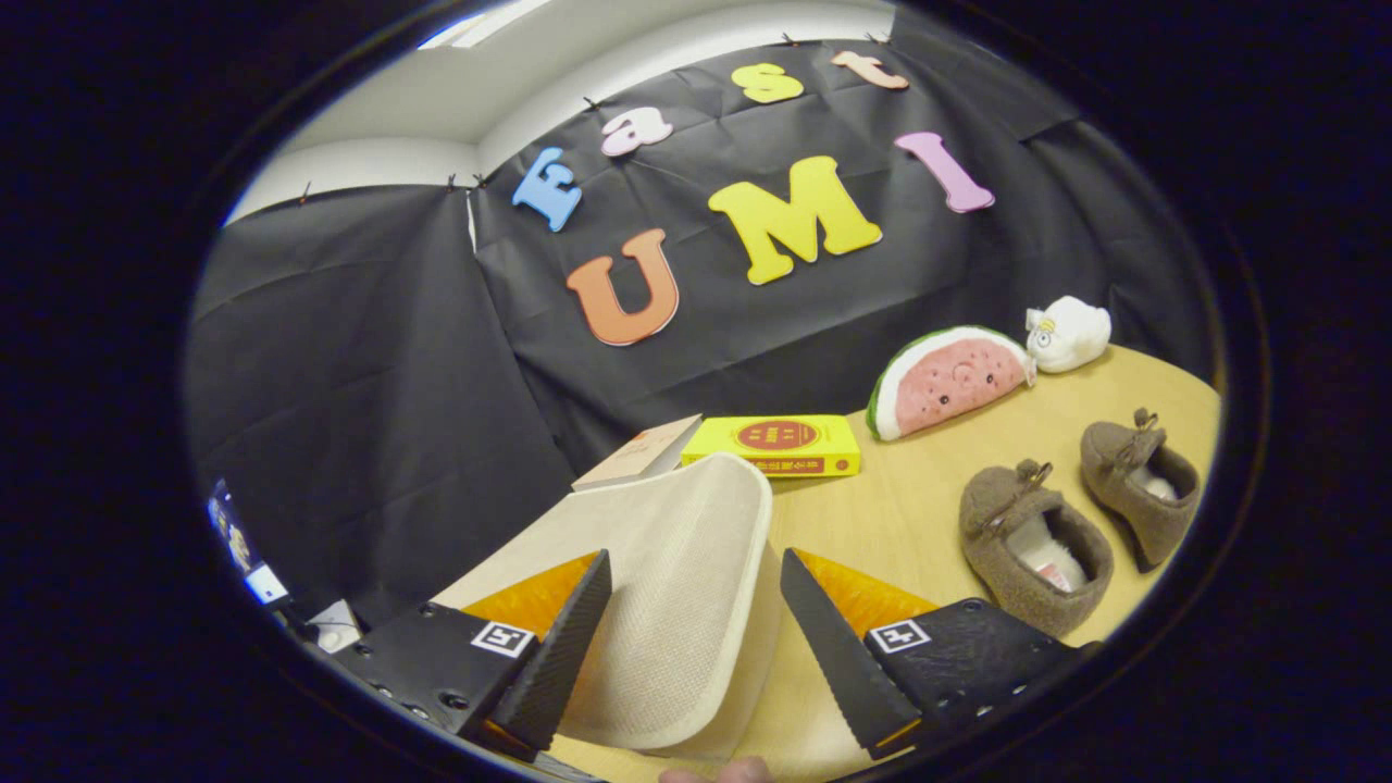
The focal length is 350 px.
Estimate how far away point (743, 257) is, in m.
0.80
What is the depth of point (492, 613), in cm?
7.5
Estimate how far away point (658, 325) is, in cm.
90.4
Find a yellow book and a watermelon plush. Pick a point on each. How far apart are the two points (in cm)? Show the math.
Yellow book: at (799, 447), depth ~ 49.0 cm
Watermelon plush: at (959, 368), depth ~ 43.8 cm
Offset across the image ~ 29.2 cm
Depth offset = 49.0 - 43.8 = 5.2 cm
Straight-line distance = sqrt(offset across the image**2 + depth offset**2) = sqrt(29.2**2 + 5.2**2) = 29.7 cm
